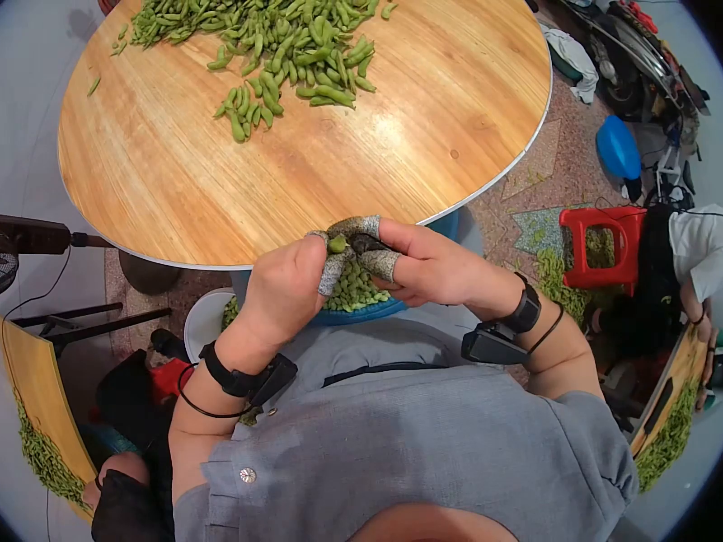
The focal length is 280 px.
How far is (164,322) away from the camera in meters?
1.032

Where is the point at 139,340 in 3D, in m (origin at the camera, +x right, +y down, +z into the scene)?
(-1.108, 0.371, 1.031)

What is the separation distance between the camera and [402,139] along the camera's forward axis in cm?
31.3

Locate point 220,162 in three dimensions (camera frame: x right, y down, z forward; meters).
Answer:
(-0.176, -0.137, 0.297)

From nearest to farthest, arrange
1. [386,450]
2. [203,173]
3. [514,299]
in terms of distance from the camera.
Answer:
1. [386,450]
2. [514,299]
3. [203,173]

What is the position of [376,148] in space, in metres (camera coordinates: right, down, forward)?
(0.020, -0.147, 0.310)

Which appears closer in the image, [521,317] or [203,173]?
[521,317]

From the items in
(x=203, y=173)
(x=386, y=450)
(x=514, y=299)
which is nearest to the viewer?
(x=386, y=450)

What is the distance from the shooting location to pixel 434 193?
317 mm

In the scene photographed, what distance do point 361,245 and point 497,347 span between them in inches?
6.57

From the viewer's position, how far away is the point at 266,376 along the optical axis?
28.3cm

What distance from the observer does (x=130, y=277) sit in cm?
100.5

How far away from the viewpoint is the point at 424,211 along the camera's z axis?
318 mm

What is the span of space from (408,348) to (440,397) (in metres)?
0.135

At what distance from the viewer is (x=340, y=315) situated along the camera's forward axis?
0.473 m

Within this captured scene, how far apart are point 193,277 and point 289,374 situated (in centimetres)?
97.4

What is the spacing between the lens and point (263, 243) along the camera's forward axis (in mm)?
307

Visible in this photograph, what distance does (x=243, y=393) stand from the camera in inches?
10.15

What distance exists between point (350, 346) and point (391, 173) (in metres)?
0.213

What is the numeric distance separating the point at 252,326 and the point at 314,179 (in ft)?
0.583

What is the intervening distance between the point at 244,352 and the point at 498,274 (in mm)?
244

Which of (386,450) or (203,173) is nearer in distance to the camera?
(386,450)
